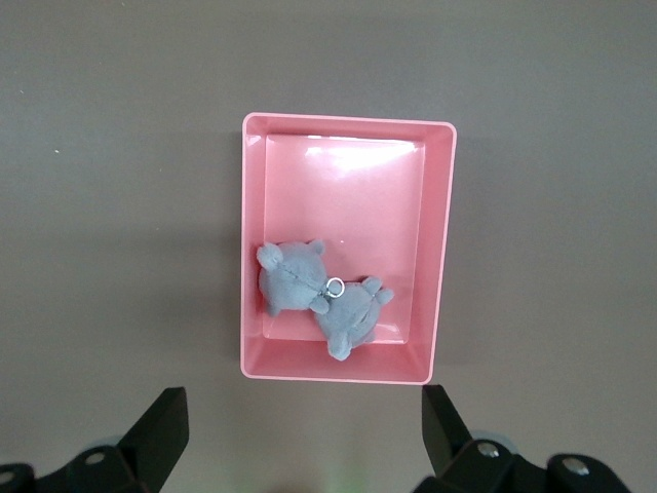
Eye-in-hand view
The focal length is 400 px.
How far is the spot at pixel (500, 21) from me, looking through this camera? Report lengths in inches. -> The distance between the lens and the spot at pixel (500, 21) is 20.2 inches.
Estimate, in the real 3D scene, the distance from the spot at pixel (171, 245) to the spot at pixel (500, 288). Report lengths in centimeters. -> The spot at pixel (171, 245) and the spot at pixel (500, 288) are 47.9 centimeters apart.
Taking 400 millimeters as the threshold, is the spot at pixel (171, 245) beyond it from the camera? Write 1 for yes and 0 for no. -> 1
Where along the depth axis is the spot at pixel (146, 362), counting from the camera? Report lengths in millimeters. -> The spot at pixel (146, 362) sits 598 millimeters from the camera.
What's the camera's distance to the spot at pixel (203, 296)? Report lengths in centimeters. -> Along the camera's viewing axis, the spot at pixel (203, 296) is 58.0 centimeters out.
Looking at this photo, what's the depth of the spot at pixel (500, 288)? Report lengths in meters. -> In this image, the depth of the spot at pixel (500, 288) is roughly 0.578 meters.
